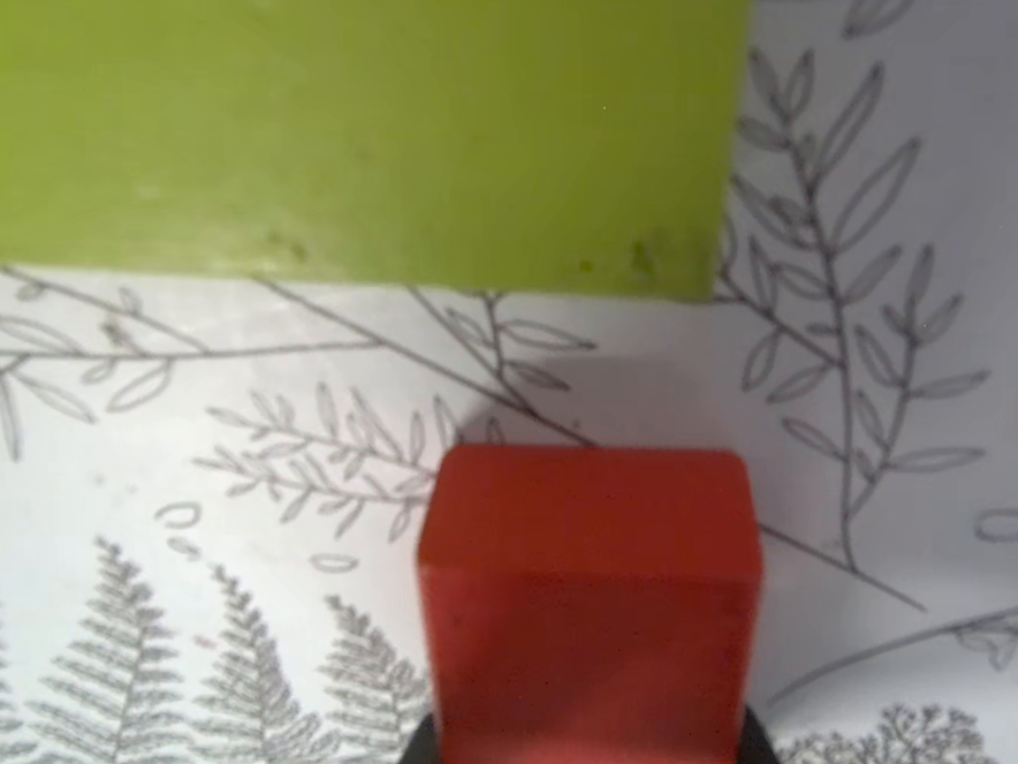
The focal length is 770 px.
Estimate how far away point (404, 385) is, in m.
0.078
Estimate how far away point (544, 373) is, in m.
0.076
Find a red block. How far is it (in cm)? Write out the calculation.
Location: (591, 630)
Edge pixels: (434, 691), (743, 700)
Size in the image = √((743 − 434)² + (700 − 691)²) = 309 px
Physical size ≈ 2.9 cm
Depth = focal length × physical size / size in the image = 770 × 2.9 / 309 = 7.2 cm
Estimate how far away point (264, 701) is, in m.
0.103
